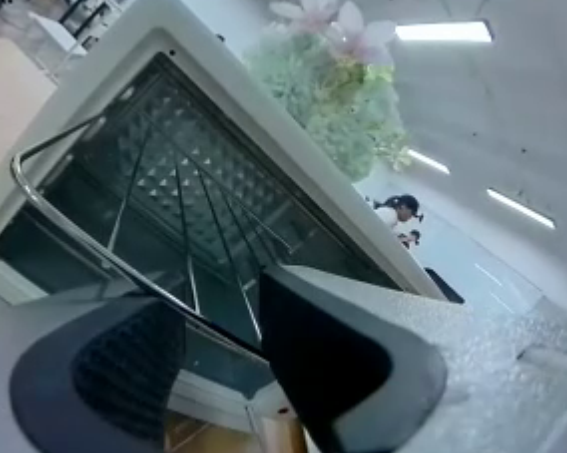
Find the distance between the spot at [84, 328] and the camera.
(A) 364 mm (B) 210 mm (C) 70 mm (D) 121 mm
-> (C) 70 mm
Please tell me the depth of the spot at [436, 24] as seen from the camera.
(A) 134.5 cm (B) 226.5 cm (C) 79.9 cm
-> (B) 226.5 cm
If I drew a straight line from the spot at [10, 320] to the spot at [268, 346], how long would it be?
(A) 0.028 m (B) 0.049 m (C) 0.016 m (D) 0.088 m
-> (D) 0.088 m
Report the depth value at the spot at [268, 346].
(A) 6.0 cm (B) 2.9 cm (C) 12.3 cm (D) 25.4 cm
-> (C) 12.3 cm
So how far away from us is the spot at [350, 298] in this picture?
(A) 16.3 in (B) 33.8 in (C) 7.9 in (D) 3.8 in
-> (D) 3.8 in
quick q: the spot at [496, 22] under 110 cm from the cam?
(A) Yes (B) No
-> (B) No
